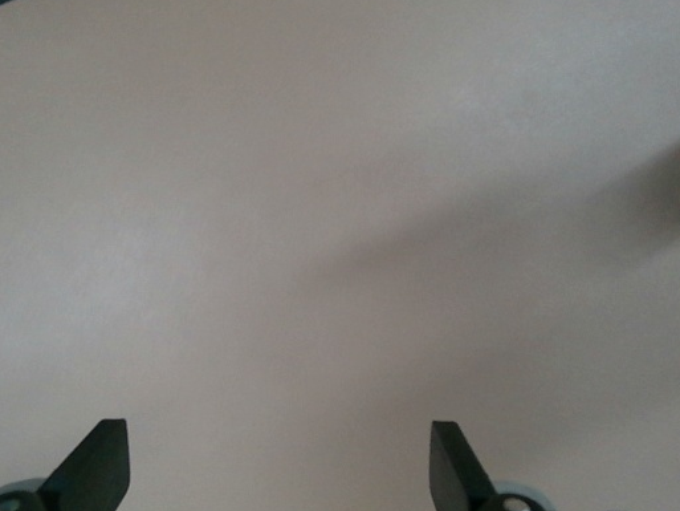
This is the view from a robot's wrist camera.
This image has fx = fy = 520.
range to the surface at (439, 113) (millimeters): 463
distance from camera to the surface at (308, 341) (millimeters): 465
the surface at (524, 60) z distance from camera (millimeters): 468
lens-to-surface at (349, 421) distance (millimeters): 474
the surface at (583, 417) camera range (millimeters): 497
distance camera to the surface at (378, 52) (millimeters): 454
